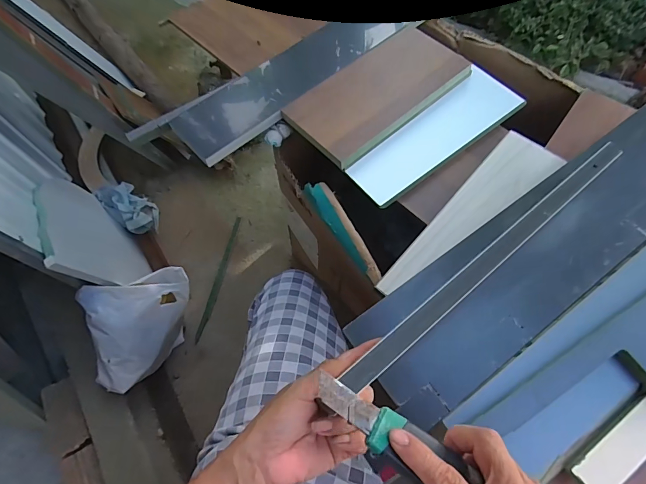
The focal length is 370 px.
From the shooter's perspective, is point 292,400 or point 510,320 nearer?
point 292,400

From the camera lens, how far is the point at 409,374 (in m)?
0.367

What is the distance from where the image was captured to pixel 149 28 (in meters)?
1.730

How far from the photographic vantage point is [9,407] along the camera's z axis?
0.986 metres

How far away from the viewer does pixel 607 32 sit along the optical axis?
1.415 meters

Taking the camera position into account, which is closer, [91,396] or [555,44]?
[91,396]

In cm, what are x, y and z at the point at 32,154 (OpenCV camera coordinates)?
(-71.8, -21.9, 96.7)

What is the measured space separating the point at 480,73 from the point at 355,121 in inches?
8.94

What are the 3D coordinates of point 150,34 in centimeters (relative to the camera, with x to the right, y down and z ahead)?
(-78.3, -94.8, 174.3)

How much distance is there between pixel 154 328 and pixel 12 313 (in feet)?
1.797

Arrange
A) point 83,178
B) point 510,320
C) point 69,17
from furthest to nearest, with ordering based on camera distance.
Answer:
point 69,17 > point 83,178 > point 510,320

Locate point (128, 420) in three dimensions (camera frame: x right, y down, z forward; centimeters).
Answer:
(-41.9, 38.7, 83.1)

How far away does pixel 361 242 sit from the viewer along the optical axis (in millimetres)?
473

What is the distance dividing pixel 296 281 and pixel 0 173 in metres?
0.634

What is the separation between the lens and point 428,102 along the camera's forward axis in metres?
0.547

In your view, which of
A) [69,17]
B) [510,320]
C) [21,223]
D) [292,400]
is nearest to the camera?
[292,400]

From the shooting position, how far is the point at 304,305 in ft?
1.803

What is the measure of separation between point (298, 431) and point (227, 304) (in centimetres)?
80.5

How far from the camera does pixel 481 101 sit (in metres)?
0.552

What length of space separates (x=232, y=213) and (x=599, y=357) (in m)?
1.004

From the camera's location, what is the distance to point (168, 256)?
3.584ft

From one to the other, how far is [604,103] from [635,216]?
26.2cm
